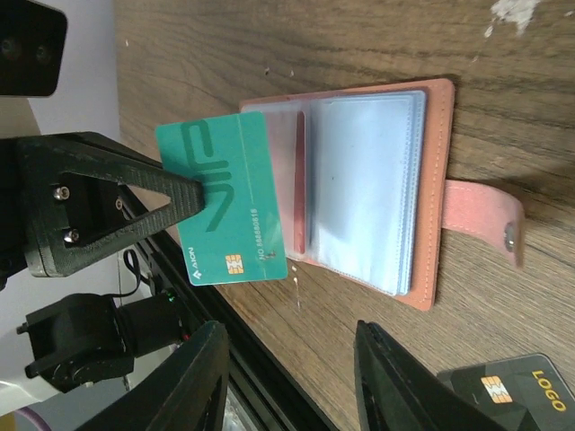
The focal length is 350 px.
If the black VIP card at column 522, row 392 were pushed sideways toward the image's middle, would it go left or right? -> left
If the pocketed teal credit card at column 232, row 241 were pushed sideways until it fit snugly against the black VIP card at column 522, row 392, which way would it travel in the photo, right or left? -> right
